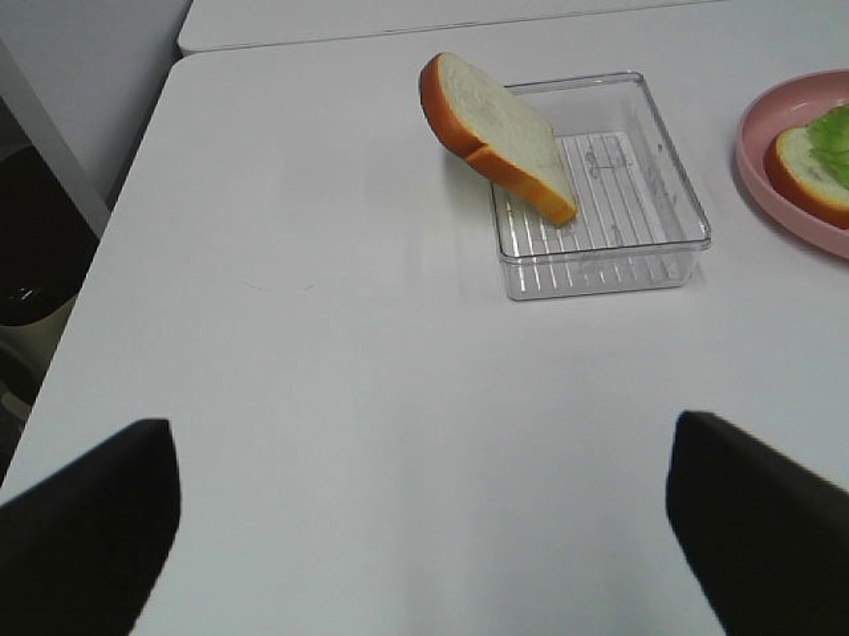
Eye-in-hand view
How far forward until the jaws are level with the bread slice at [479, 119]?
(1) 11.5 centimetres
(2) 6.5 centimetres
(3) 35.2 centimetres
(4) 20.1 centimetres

(3)

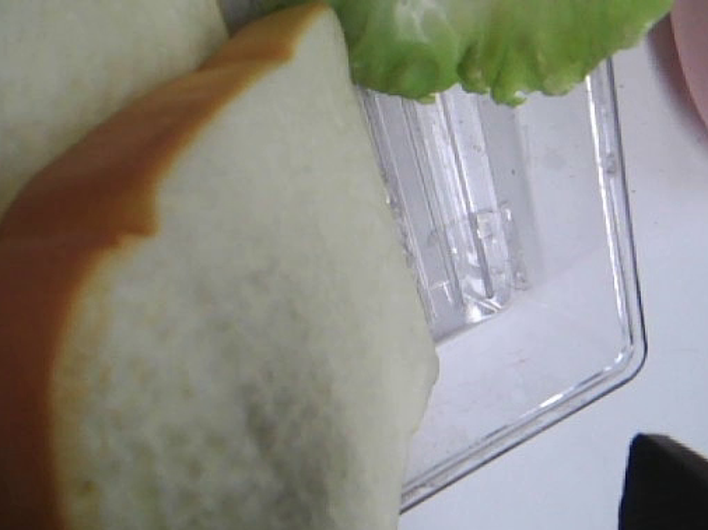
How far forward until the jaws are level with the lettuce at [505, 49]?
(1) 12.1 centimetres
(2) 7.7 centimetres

(2)

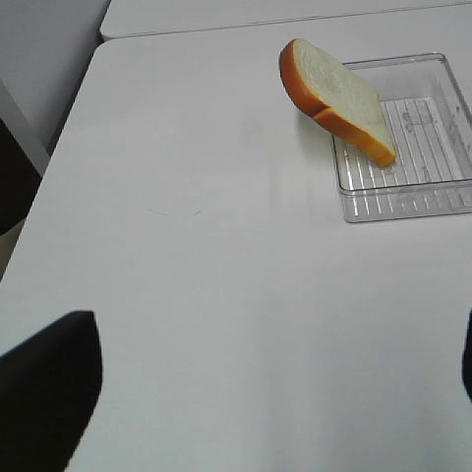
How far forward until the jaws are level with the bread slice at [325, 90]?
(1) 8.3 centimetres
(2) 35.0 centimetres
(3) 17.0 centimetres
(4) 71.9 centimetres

(2)

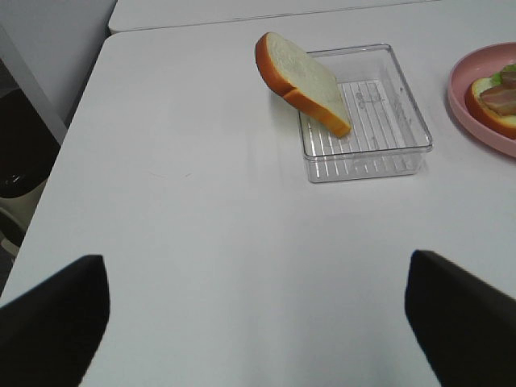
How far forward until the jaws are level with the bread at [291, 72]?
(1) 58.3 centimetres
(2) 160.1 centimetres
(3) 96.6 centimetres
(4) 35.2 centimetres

(4)

